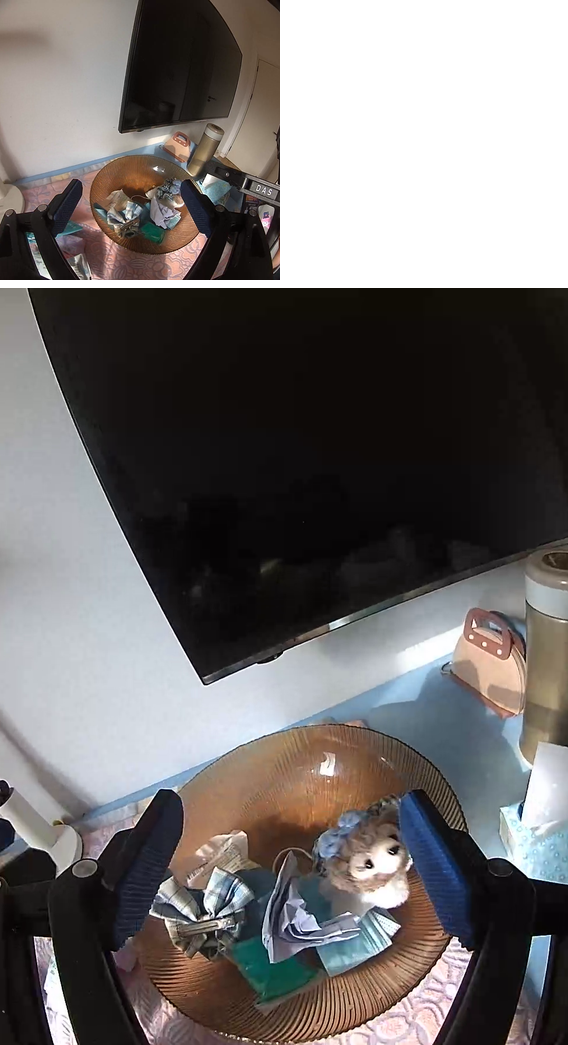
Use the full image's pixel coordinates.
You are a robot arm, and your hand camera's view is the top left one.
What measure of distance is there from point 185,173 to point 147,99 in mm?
227

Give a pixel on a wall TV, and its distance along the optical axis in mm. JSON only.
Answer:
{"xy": [181, 71], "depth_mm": 331}

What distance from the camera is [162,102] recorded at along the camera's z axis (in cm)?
34.9

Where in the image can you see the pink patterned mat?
(109, 258)

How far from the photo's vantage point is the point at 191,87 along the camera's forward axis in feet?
1.312

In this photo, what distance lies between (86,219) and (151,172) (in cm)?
22.5

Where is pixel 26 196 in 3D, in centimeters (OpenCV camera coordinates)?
(-30.3, 15.3, 23.3)

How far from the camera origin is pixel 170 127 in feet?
2.091

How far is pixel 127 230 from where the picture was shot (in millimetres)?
223

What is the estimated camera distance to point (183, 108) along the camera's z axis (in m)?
0.426

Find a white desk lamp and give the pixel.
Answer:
[2, 200]

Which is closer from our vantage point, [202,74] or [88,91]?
[88,91]

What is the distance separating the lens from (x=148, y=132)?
1.809ft

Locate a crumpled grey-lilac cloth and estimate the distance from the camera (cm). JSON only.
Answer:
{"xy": [161, 213], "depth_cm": 24.6}

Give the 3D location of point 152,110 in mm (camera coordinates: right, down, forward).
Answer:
(32, -77, 339)

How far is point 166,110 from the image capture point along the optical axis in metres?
0.374

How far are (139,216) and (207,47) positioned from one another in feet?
1.859

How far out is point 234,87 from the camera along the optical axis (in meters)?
0.717

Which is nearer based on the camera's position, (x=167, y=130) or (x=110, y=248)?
(x=110, y=248)

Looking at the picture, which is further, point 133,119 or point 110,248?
point 133,119

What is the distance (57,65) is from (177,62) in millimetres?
300

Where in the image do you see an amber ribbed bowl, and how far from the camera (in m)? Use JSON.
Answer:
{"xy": [142, 159], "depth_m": 0.381}
